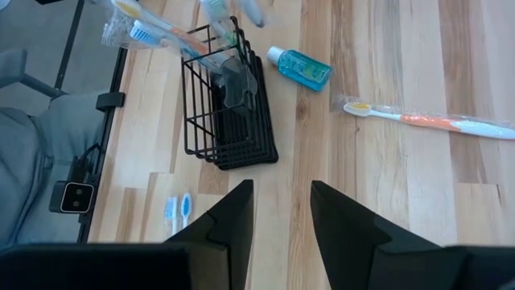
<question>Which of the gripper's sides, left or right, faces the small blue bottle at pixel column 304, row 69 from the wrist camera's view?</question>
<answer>Right.</answer>
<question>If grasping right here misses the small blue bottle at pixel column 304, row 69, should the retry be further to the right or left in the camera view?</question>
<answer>Right.</answer>
